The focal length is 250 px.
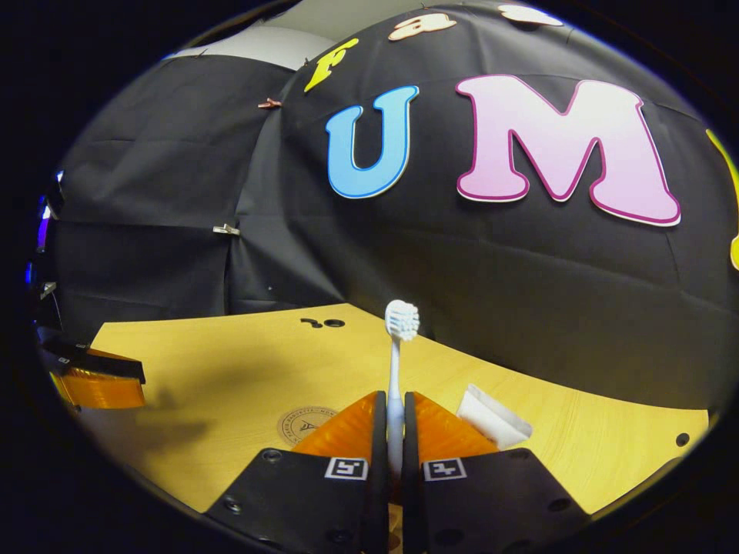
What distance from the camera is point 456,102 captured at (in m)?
0.321

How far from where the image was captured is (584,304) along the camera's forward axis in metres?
0.253

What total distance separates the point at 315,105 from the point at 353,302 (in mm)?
744

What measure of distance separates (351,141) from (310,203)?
252 mm

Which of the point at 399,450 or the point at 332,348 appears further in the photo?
the point at 332,348

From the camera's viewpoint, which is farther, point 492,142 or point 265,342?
point 265,342

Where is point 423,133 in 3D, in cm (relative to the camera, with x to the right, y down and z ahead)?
(9.2, -30.9, 38.8)

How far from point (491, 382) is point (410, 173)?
455 mm

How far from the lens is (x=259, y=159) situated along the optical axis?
2.800ft

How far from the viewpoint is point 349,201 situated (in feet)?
1.898

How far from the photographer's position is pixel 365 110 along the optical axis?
1.558 feet

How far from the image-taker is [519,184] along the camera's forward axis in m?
0.290

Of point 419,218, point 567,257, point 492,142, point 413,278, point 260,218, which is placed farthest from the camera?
point 260,218

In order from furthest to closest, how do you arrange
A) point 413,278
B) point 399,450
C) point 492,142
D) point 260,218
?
point 260,218
point 413,278
point 492,142
point 399,450

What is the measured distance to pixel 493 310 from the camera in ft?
1.254

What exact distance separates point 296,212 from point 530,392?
0.818 meters

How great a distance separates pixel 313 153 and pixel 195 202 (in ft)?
1.706

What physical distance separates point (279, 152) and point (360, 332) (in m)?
0.803

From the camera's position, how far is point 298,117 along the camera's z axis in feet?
2.280

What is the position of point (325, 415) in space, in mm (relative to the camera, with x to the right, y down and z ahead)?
(-60, 194, 262)

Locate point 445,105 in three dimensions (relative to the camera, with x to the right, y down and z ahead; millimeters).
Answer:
(127, -362, 338)

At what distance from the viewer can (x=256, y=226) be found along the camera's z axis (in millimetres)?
861
